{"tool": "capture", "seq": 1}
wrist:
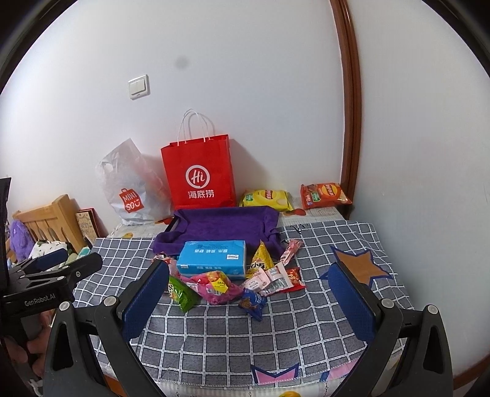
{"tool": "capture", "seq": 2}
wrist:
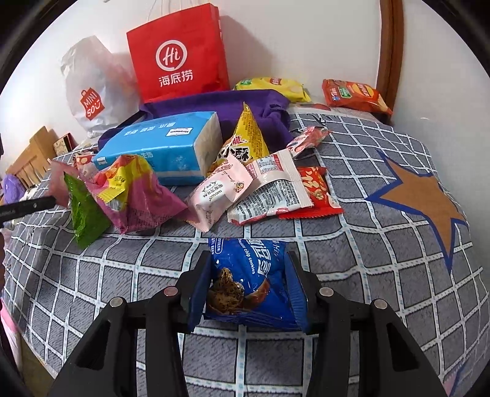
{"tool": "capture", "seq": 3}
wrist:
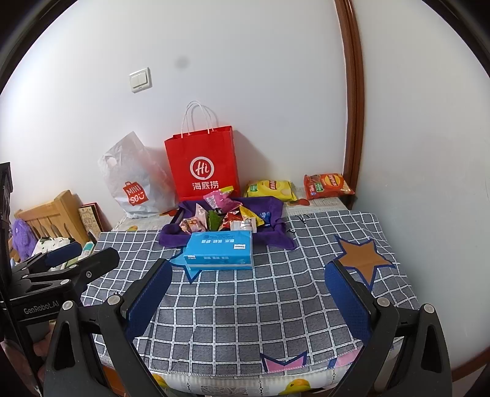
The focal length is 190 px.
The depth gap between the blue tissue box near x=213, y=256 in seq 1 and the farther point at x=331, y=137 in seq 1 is 10.0 inches.
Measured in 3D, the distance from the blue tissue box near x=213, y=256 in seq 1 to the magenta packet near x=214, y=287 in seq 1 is 3.6 inches.
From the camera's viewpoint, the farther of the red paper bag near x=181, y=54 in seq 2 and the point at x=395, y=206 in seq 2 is the red paper bag near x=181, y=54 in seq 2.
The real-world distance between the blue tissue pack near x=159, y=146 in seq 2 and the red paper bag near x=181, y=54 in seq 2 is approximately 13.1 inches.
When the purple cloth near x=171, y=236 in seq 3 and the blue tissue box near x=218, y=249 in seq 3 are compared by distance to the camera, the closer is the blue tissue box.
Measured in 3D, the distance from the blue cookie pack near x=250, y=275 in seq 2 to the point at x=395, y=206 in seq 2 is 6.5 inches.
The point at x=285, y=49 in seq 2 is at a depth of 14.4 inches.
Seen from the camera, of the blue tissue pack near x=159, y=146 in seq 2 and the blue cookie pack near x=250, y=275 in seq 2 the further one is the blue tissue pack.
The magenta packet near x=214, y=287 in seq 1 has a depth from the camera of 12.8 inches.
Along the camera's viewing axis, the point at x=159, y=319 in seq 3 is 12.1 inches out.
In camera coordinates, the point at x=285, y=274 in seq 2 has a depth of 4.0 inches.
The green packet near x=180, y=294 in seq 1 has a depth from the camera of 13.2 inches.
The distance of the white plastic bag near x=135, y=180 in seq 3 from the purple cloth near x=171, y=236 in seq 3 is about 10.5 inches.
